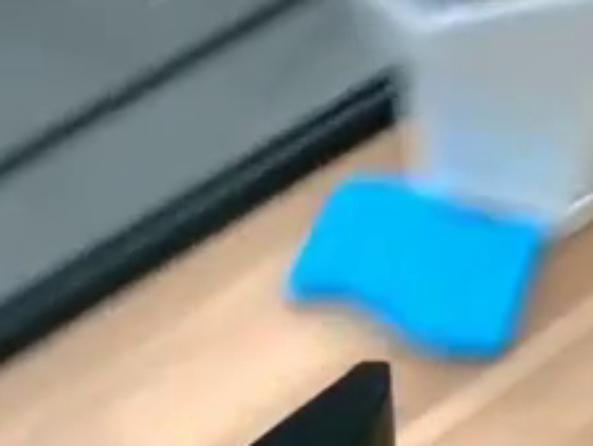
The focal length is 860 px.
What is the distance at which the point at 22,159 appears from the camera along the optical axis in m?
1.841

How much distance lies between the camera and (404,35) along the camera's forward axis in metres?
0.327

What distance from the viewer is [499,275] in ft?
1.234

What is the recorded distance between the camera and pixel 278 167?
17.60 inches

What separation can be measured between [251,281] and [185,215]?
1.86 inches

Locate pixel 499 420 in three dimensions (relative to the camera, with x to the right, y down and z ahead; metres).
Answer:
(0.087, 0.084, 0.352)

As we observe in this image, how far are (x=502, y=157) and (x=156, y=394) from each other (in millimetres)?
190

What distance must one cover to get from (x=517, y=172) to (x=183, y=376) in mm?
179

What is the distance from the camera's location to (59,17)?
214.4 centimetres

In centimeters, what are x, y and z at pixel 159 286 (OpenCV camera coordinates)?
(-6.7, 3.2, 44.2)

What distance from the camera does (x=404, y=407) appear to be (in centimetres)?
36.7

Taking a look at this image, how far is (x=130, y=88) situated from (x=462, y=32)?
168.6cm

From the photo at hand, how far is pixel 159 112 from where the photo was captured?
185.6cm

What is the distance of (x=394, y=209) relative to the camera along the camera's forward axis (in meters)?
0.413

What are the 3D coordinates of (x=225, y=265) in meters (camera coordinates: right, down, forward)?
(-0.034, 0.022, 0.441)

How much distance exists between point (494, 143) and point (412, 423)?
124 mm

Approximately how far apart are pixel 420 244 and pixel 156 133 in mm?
1469

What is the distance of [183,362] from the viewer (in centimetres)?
40.9
